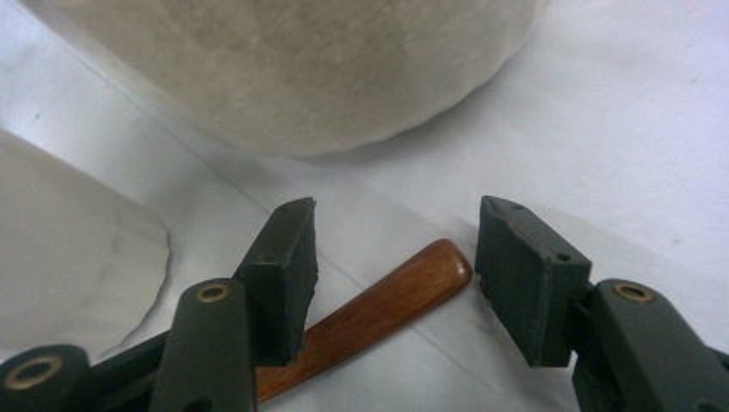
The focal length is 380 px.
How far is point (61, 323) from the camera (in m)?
0.110
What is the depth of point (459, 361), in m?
0.102
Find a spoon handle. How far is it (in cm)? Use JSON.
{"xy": [370, 316], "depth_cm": 10.9}
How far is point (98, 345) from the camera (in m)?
0.126
